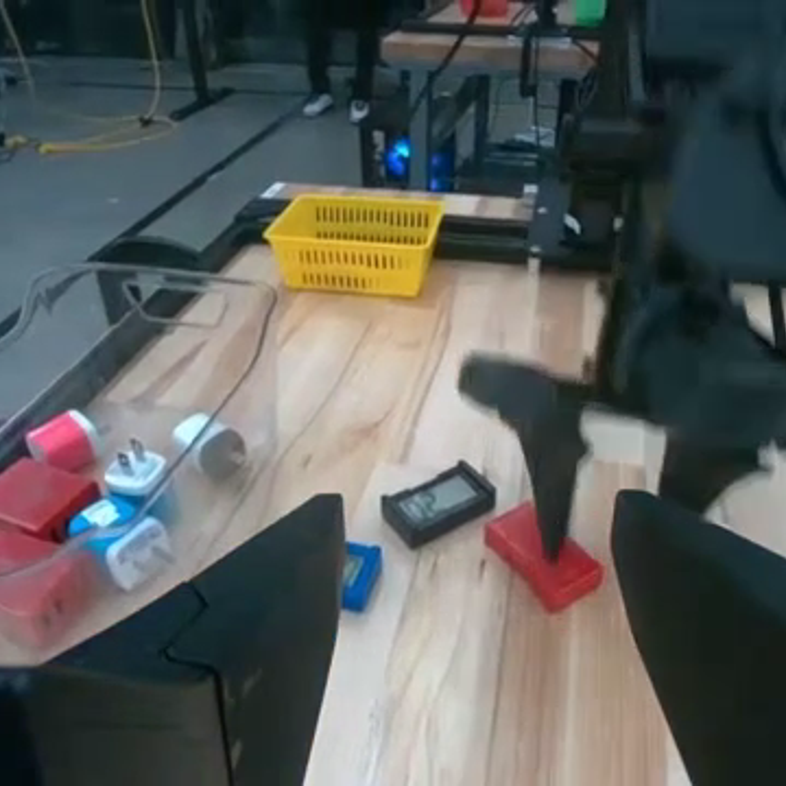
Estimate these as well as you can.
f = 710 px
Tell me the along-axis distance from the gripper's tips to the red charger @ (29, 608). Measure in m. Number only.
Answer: 0.19
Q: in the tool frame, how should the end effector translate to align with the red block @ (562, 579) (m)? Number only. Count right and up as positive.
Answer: 0.06, -0.16
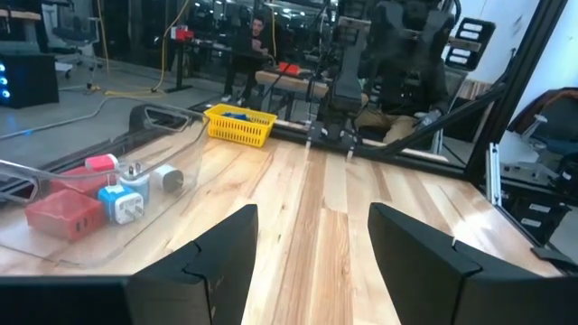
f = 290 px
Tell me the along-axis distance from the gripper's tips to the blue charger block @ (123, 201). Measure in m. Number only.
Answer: 0.20
